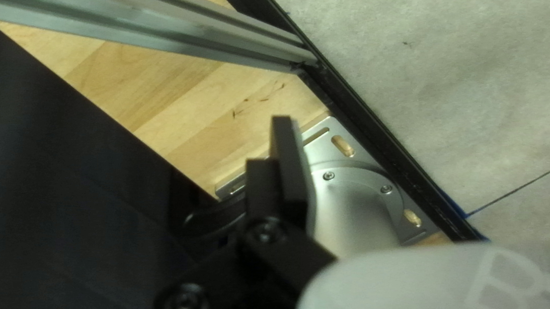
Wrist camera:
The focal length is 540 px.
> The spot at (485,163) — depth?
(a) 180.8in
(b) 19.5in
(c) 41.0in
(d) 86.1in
b
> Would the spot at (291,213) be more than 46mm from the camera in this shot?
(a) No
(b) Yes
b
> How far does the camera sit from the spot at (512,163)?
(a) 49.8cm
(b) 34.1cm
a
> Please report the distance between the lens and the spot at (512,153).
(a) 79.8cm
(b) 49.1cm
b
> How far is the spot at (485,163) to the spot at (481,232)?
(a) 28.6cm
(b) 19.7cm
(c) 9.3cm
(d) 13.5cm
c
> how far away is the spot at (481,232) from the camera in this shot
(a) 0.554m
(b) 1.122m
a
